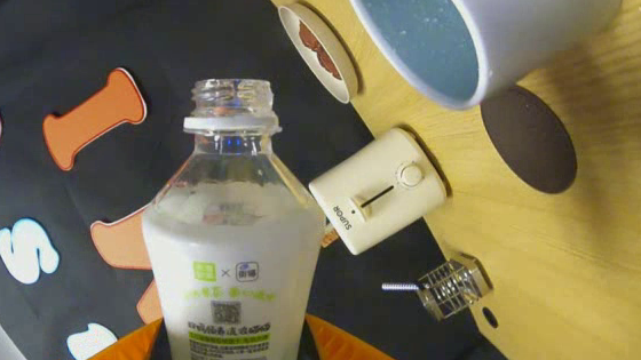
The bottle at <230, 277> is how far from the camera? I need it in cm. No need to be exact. Maybe 10 centimetres.
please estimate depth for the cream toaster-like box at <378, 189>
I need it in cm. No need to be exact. The depth is 42 centimetres.
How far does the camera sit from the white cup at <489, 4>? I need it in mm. It's 64 millimetres away.
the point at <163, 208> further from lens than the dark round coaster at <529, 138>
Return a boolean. False
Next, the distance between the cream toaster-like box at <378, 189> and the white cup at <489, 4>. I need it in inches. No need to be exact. About 14 inches.
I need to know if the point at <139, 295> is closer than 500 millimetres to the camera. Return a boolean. False
